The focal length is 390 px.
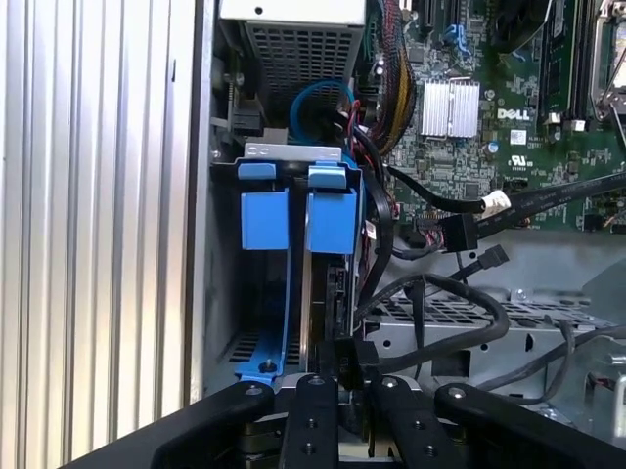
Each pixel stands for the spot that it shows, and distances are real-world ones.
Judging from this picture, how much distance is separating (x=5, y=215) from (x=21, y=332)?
10.2cm

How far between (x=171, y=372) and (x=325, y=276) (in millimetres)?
222

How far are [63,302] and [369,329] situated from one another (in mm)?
266

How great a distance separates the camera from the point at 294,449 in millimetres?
79

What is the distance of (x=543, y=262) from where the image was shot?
0.327m

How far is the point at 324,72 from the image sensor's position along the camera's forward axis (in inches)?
8.52

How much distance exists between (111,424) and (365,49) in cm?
37.3

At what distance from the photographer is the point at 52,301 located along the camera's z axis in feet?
1.078

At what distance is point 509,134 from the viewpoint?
1.015 feet

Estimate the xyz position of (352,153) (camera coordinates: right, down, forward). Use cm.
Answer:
(2.3, -5.0, 22.8)

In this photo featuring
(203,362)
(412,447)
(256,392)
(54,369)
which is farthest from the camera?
(54,369)

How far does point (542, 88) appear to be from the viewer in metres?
0.303

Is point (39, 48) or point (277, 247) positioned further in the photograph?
point (39, 48)

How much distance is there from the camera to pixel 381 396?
4.26 inches

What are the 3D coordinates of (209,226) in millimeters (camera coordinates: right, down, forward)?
(-47, -6, 175)

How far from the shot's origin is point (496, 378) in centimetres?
23.0

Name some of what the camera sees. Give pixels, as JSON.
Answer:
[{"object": "black wire plug", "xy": [358, 352]}]

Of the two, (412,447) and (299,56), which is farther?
(299,56)
